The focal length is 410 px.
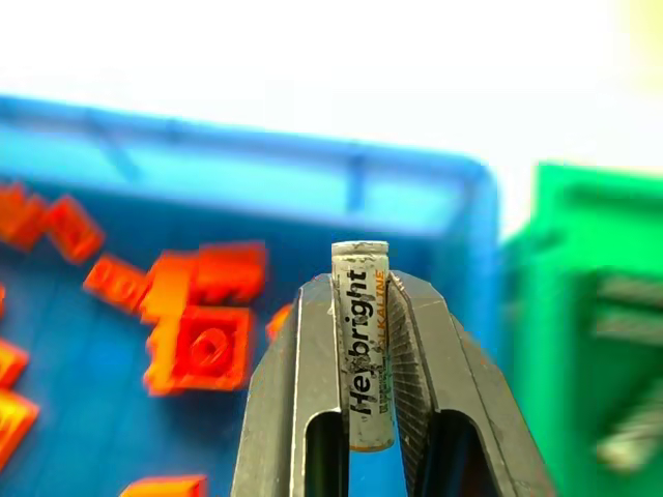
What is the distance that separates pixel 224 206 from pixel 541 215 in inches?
5.81

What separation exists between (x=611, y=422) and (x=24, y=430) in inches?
10.12

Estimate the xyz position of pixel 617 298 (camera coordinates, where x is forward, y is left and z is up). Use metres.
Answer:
(0.177, -0.128, -0.022)

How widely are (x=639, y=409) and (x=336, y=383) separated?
176 millimetres

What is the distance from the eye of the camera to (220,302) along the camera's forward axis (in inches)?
7.78

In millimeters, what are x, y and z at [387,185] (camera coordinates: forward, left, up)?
(186, -28, 28)

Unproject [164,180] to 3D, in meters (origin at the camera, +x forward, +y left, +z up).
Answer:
(0.210, 0.083, 0.035)

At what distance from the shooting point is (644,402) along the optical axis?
170mm

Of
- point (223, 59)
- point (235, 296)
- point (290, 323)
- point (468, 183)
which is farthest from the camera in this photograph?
point (223, 59)

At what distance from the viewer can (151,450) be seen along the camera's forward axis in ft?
0.59

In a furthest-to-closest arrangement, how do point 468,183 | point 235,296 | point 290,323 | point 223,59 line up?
point 223,59 > point 235,296 > point 468,183 > point 290,323

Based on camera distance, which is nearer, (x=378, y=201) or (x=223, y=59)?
(x=378, y=201)

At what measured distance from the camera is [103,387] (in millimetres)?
188

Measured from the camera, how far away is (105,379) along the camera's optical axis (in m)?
0.19

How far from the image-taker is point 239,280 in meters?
0.20

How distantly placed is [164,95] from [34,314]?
0.457 ft

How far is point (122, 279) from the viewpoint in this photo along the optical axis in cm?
19.9

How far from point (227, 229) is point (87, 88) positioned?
0.13m

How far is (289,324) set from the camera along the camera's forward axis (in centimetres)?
7.5

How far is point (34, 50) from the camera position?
0.26 m

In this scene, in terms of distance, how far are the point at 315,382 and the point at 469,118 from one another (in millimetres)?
206

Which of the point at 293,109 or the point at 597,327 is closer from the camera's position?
the point at 597,327

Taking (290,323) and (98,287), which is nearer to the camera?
(290,323)
